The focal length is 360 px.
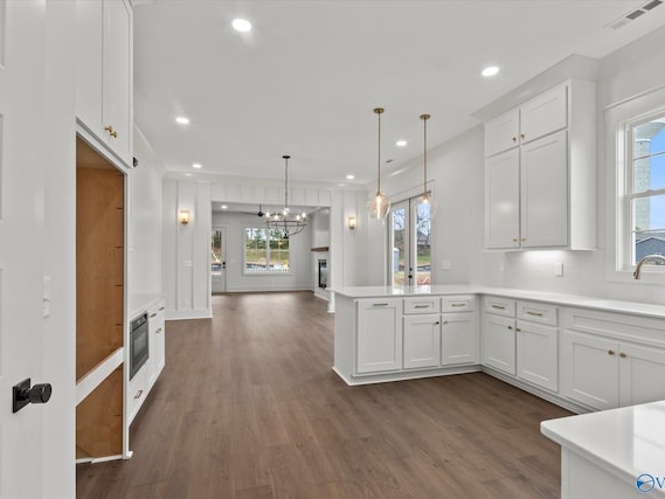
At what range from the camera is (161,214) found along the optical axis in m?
6.84

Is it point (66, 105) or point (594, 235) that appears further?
point (594, 235)

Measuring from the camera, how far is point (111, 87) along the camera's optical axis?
184cm

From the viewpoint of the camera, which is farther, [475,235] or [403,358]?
[475,235]

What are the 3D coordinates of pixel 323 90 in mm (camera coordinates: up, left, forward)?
(1606, 95, 3588)

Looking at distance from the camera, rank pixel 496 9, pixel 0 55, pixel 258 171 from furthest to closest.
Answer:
pixel 258 171
pixel 496 9
pixel 0 55

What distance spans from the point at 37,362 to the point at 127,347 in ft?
3.85

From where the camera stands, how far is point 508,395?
322 cm

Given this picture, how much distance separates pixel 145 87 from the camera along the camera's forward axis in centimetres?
349

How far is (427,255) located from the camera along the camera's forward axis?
19.1ft

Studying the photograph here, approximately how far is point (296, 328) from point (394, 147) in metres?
3.40

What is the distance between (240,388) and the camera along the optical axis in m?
3.41

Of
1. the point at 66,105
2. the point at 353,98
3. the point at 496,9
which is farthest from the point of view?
the point at 353,98

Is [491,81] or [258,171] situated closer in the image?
[491,81]

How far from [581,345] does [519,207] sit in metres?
1.43

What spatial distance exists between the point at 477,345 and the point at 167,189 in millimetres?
6125

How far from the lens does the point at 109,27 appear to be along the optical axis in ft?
5.93

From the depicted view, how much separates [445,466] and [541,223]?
2.33m

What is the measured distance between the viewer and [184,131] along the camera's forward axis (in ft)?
15.5

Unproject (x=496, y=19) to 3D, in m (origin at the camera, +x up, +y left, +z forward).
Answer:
(1.62, -1.15, 2.50)

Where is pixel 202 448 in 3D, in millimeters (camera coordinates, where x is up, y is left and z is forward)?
(-1312, 857, 2347)

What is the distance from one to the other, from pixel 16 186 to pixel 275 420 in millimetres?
2371

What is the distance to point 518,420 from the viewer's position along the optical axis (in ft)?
8.97
